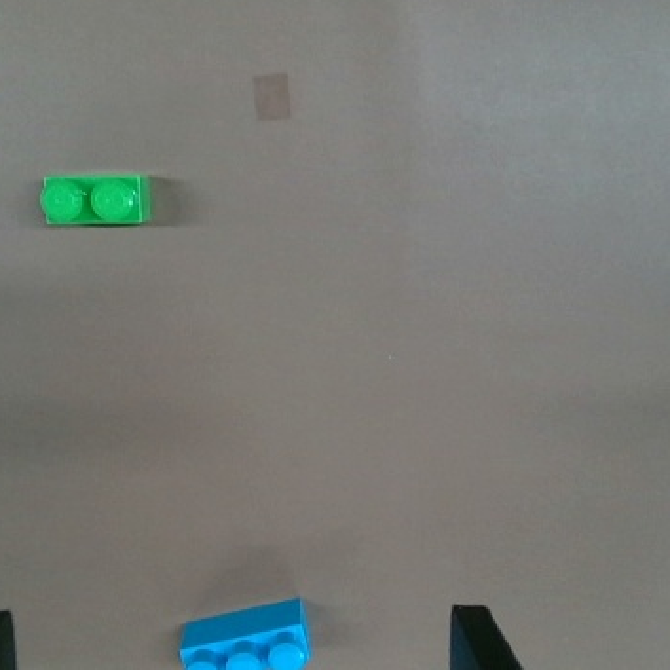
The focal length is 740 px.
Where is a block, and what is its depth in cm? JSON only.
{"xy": [245, 644], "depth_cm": 54.8}
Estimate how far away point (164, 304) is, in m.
0.533
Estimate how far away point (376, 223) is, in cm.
52.4
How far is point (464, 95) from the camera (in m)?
0.506
